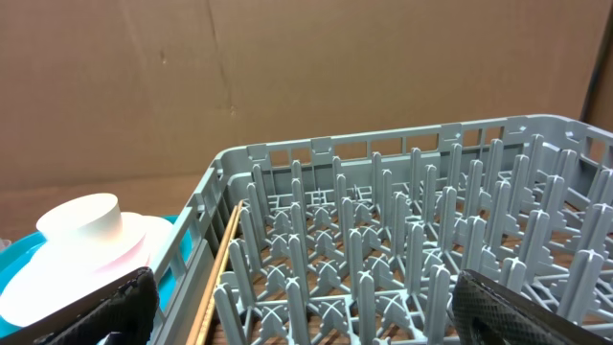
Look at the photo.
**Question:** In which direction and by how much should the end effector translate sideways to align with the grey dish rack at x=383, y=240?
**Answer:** Looks like 9.6 cm right.

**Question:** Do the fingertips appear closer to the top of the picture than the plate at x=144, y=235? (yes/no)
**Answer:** No.

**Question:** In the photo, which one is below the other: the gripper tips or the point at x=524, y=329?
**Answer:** In the photo, the point at x=524, y=329 is below the gripper tips.

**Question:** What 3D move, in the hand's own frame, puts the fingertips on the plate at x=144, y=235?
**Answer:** Move 18.9 cm left, 14.8 cm down and 22.6 cm forward.

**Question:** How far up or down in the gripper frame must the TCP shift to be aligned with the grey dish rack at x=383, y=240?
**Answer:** The gripper should go 16.3 cm down.

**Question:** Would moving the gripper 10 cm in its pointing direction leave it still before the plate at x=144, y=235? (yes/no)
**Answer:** yes

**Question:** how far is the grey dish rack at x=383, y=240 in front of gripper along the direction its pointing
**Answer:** It's 23.9 cm.

